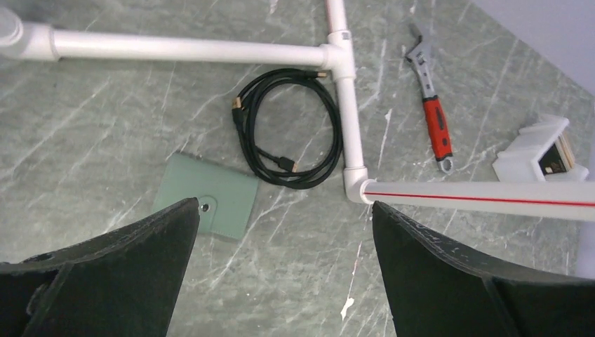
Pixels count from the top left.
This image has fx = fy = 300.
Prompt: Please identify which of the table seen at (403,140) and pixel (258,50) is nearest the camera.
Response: pixel (258,50)

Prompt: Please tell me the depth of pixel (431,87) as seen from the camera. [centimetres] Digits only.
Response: 50.5

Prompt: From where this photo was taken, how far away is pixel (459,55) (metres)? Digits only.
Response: 0.553

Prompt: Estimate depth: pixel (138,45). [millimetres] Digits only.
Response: 321

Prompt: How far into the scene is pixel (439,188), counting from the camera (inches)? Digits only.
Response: 11.1

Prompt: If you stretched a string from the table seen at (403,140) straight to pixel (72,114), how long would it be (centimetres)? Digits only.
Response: 44.6

